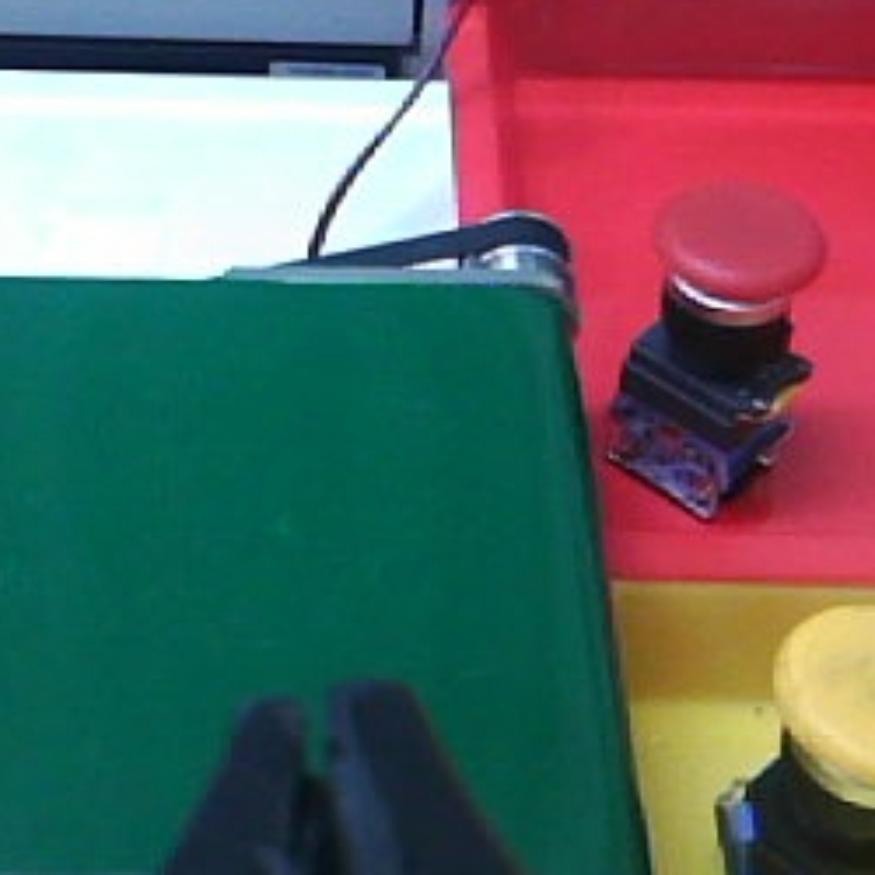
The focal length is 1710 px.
Which half of the photo should I crop off to keep the large round red button at pixel (x=743, y=243), left or right?
left
If this image were projected onto a see-through screen, is the large round red button at pixel (x=743, y=243) on the right or left for viewers on the projector's side?
right
